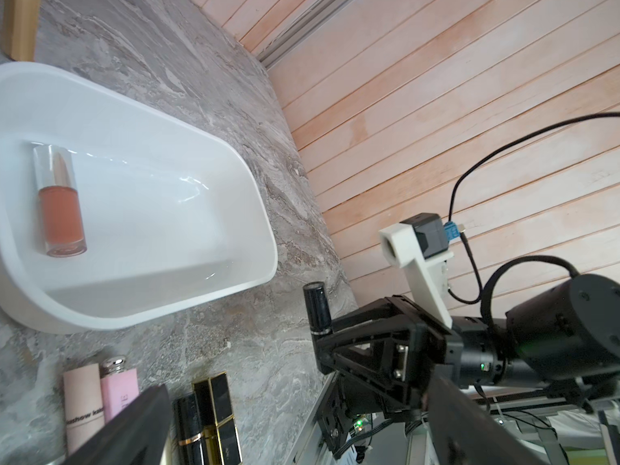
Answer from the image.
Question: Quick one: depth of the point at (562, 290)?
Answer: approximately 20 centimetres

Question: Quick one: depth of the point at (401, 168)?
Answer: approximately 70 centimetres

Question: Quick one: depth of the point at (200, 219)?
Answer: approximately 32 centimetres

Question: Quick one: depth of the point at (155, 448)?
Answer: approximately 8 centimetres

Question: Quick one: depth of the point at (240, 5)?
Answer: approximately 60 centimetres

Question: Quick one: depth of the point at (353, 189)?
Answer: approximately 74 centimetres

